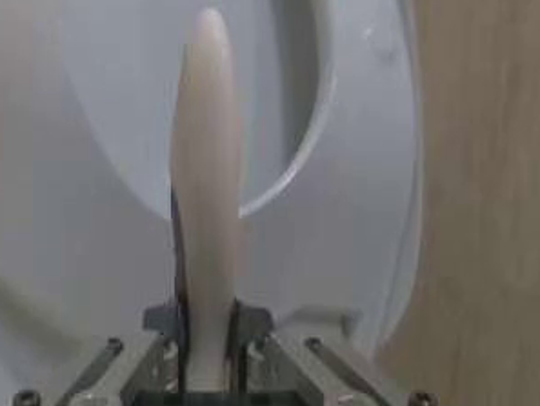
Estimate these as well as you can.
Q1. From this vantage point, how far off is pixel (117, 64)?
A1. 374 millimetres.

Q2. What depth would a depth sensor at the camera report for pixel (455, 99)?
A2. 774 millimetres.

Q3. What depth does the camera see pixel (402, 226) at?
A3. 451 millimetres.

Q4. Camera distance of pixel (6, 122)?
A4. 283 millimetres.

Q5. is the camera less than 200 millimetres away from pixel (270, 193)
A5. Nope.

